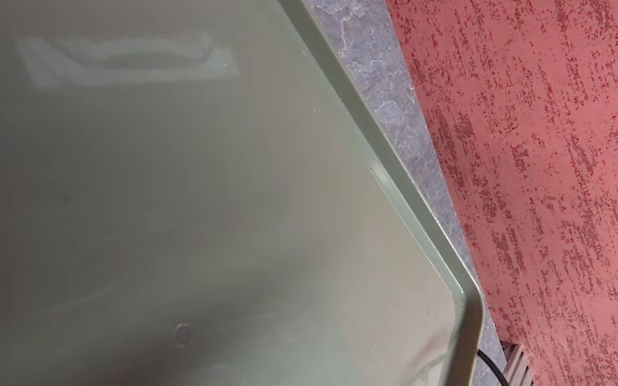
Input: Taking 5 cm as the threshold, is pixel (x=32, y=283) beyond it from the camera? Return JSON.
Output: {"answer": true}
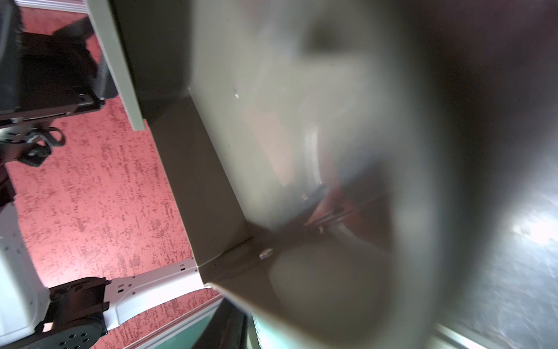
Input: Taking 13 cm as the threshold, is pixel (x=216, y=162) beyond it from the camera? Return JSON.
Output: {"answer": true}
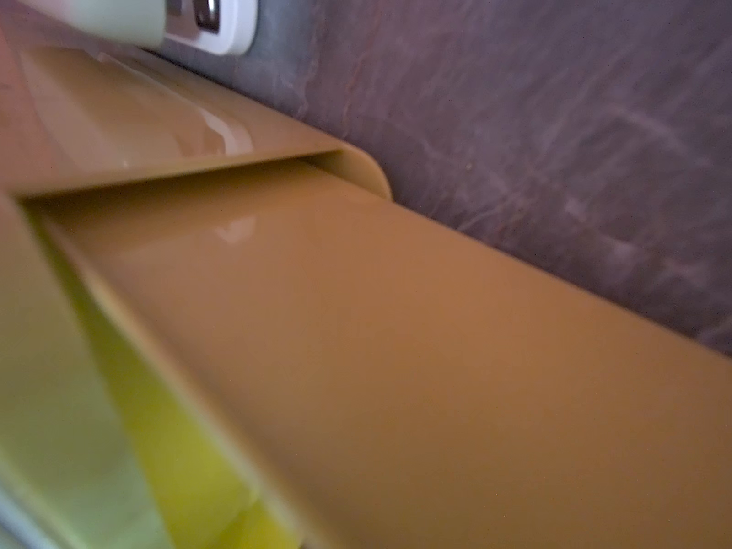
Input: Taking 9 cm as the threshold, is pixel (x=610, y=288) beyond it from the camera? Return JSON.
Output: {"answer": false}
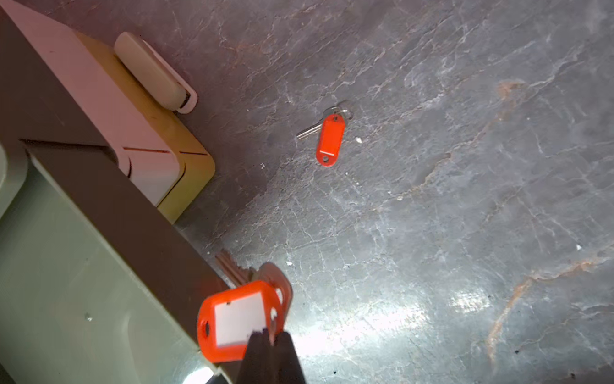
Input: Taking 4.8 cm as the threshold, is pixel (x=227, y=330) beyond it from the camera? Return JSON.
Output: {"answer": true}
